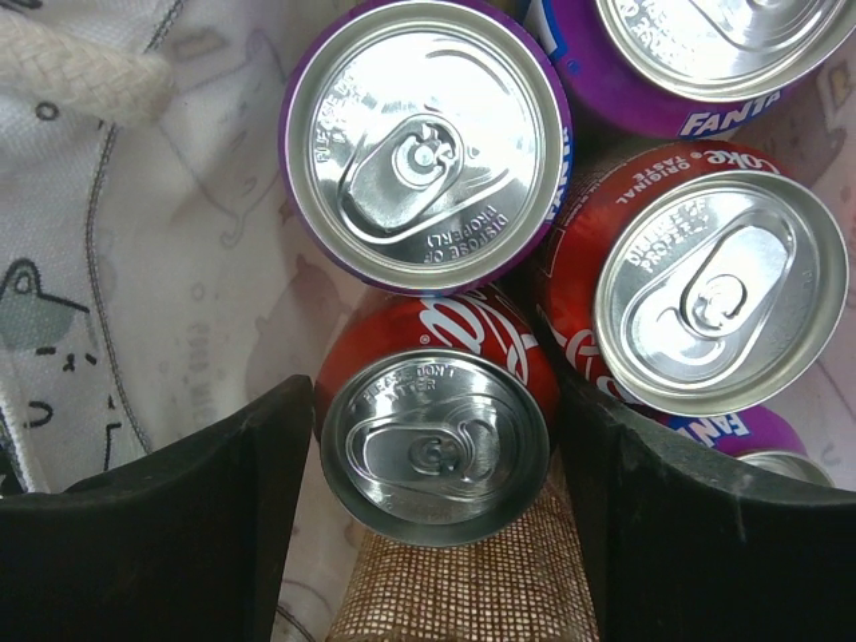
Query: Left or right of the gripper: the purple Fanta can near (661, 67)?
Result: Looks like right.
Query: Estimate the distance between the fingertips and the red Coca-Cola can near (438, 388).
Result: Estimated at 0.032 m.
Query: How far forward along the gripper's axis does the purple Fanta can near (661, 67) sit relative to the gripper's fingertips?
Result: The purple Fanta can near (661, 67): 0.018 m.
